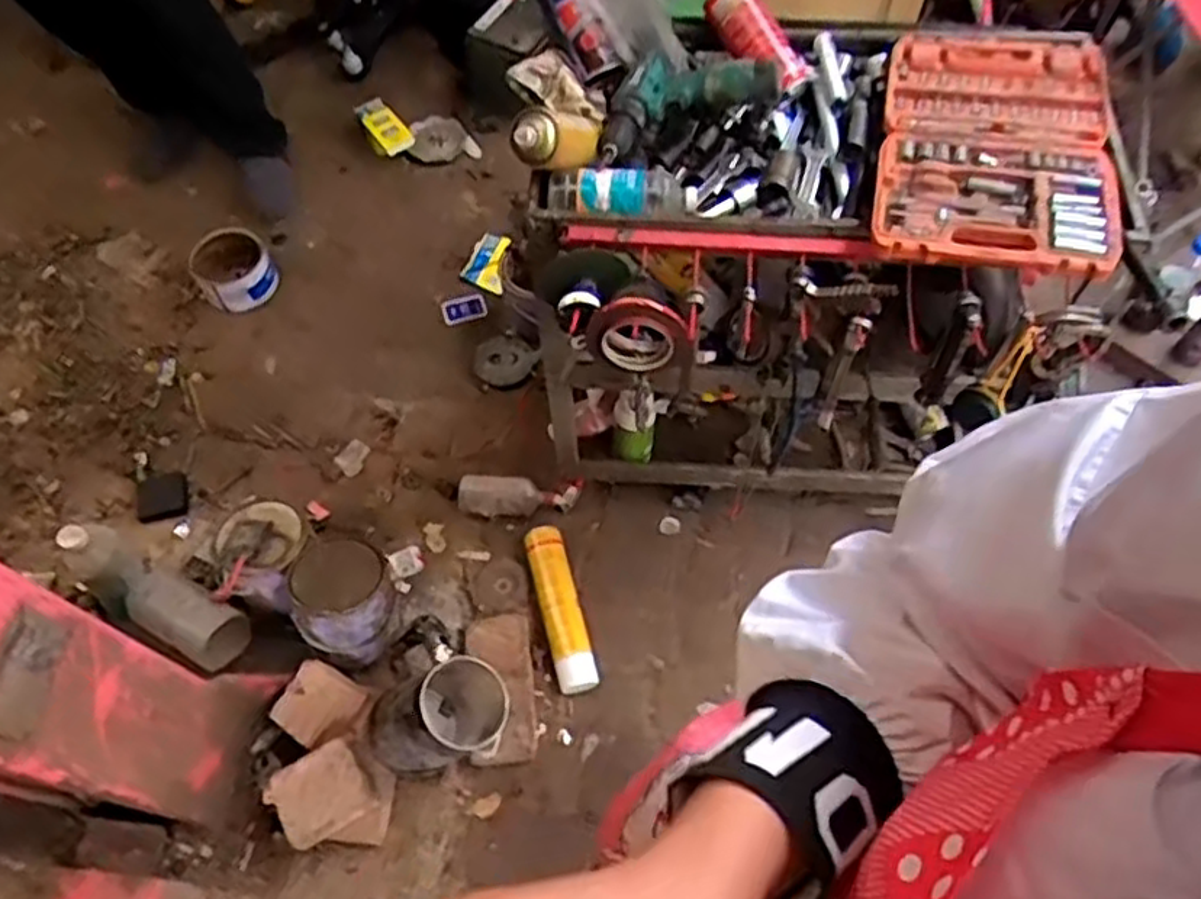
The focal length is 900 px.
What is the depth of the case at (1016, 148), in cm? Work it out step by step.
Opposite edges: (873, 195), (1120, 195)
Physical size ≈ 28.1 cm
Size in pixels = 1120 - 873 = 247 px
Distance = focal length · physical size / size in pixels = 900 · 28.1 / 247 = 102.4 cm
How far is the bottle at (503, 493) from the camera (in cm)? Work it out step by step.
Opposite edges: (456, 498), (548, 503)
Physical size ≈ 16.8 cm
Size in pixels = √((548 - 456)² + (503 - 498)²) = 92 px
Distance = focal length · physical size / size in pixels = 900 · 16.8 / 92 = 164.3 cm
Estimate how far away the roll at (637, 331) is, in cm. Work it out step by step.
Opposite edges: (586, 335), (688, 335)
Physical size ≈ 11.6 cm
Size in pixels = 688 - 586 = 102 px
Distance = focal length · physical size / size in pixels = 900 · 11.6 / 102 = 102.4 cm
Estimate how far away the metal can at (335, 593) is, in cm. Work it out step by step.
Opposite edges: (341, 533), (342, 665)
Physical size ≈ 21.2 cm
Size in pixels = √((342 - 341)² + (665 - 533)²) = 132 px
Distance = focal length · physical size / size in pixels = 900 · 21.2 / 132 = 144.5 cm
